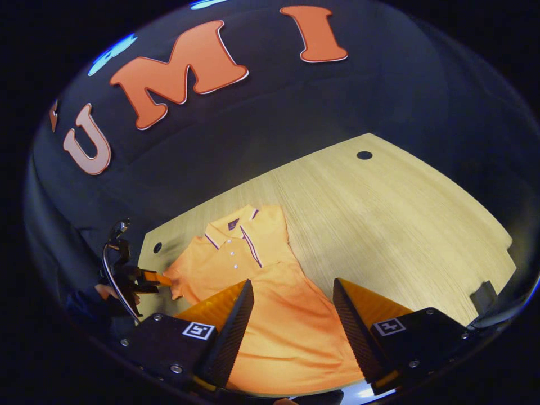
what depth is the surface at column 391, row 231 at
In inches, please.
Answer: Close to 12.0in.
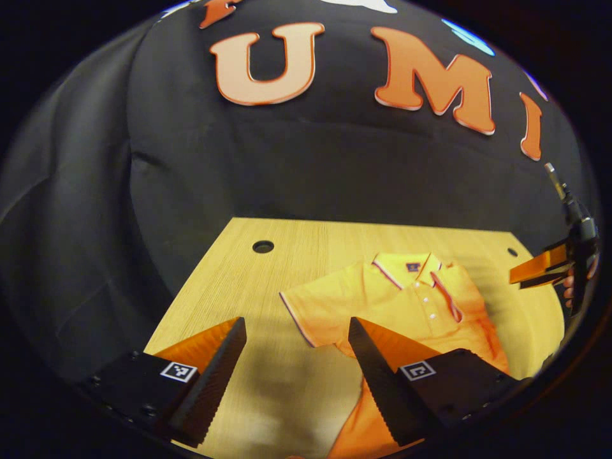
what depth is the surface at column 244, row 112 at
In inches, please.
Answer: Close to 16.0in.
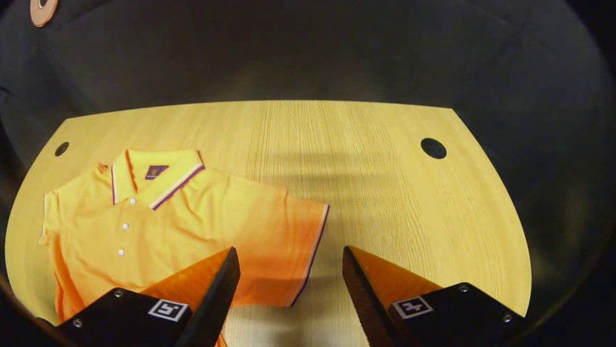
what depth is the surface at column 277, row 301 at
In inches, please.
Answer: Close to 7.9in.
